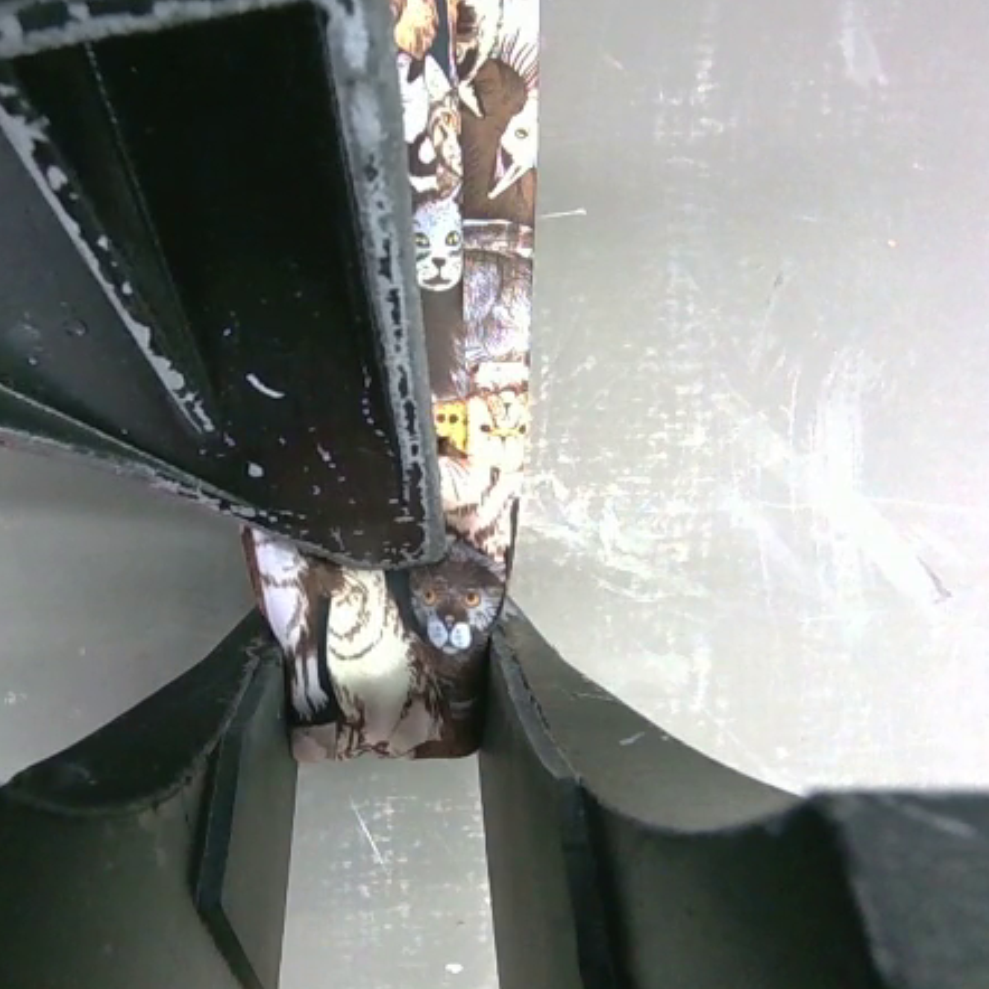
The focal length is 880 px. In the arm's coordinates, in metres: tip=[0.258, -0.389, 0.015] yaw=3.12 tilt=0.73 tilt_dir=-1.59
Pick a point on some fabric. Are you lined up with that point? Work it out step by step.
Fabric: pixel (383, 645)
Going straight down, the gripper lands at: (388, 612)
Error right in the picture ≈ 0.000 m
Error up in the picture ≈ 0.005 m (measured in the arm's xy plane; from this camera angle, the point appears below the landing spot)
Picture right, in the arm's axes = (cos(yaw), sin(yaw)) = (cos(3.12), sin(3.12)) = (-1.000, 0.022)
Picture up, in the arm's axes = (-sin(yaw), cos(yaw)) = (-0.022, -1.000)
Move = error right · picture right + error up · picture up = 0.000 · (-1.000, 0.022) + 0.005 · (-0.022, -1.000) = (0.000, -0.005) m
Target = tip + move = (0.258, -0.389) + (0.000, -0.005) = (0.258, -0.394) m
Distance to move = √(0.000² + (-0.005)²) = 0.005 m
Lined up (within 0.02 m)? 0.005 < 0.02, so yes
